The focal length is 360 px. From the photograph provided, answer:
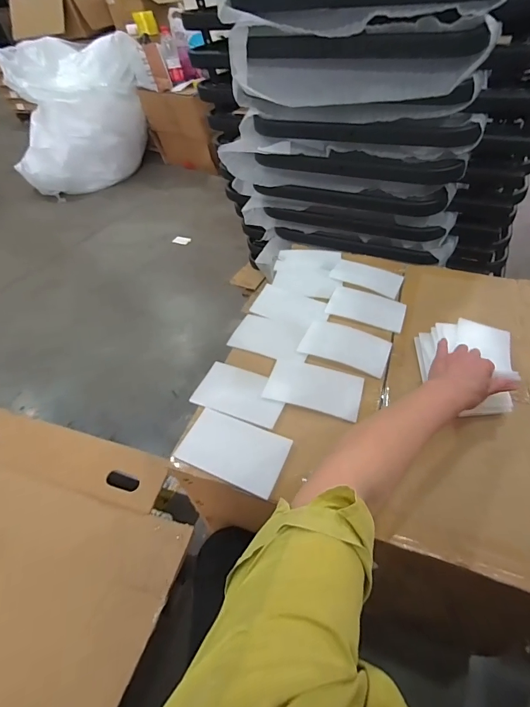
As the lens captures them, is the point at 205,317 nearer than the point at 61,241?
Yes

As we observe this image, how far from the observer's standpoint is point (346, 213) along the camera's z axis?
967 mm

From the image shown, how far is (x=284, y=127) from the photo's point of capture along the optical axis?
0.828 metres

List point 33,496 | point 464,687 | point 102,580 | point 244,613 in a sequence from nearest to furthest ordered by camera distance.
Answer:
point 244,613, point 464,687, point 102,580, point 33,496

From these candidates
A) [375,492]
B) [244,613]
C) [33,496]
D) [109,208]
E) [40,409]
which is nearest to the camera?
[244,613]

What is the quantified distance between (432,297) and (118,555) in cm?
90.8

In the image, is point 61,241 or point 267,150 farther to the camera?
point 61,241

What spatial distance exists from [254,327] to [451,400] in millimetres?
361

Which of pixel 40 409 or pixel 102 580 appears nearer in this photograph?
pixel 102 580

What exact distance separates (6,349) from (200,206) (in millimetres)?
1255

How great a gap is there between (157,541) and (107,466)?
0.920 feet

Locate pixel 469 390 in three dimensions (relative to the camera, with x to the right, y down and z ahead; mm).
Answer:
(244, 41, 415)

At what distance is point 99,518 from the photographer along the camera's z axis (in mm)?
1003

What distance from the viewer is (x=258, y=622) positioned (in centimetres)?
21.7

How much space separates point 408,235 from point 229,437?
73.6 centimetres

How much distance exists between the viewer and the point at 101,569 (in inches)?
37.31

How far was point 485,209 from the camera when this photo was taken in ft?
2.806

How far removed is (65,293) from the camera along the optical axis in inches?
77.72

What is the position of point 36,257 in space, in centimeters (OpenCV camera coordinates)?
(-121.2, -54.4, 202.6)

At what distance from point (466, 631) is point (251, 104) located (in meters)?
1.239

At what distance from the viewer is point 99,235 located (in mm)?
2113

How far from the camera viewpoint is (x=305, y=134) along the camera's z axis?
81.7cm

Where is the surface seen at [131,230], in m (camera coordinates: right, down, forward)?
(-0.775, -0.748, 2.136)
